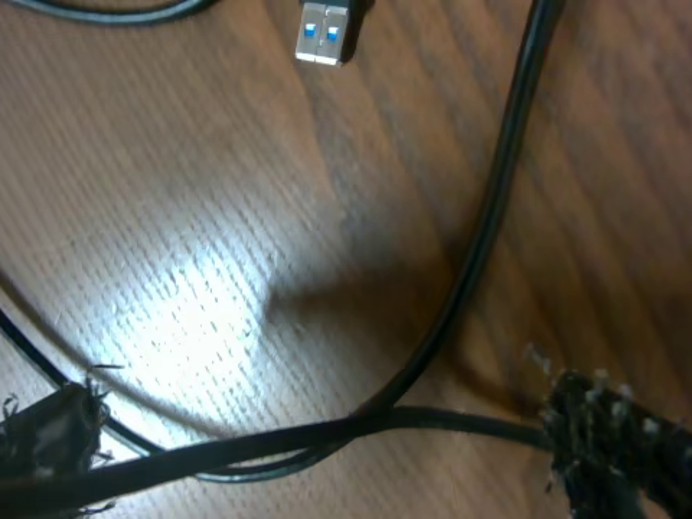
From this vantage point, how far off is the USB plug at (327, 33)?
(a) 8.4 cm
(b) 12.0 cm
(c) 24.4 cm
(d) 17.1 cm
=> b
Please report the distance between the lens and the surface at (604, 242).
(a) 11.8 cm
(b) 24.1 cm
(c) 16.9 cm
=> a
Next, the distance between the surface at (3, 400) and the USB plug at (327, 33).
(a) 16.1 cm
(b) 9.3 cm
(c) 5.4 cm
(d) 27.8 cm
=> a
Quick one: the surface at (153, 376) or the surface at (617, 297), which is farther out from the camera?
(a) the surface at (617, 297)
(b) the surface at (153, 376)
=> b
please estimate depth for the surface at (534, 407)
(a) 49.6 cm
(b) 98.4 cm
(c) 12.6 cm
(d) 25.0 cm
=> c
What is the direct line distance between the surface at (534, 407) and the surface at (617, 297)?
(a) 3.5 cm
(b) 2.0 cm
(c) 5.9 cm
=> a
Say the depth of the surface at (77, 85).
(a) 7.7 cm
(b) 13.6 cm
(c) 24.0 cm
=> b
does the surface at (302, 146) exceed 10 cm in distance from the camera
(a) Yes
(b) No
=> a
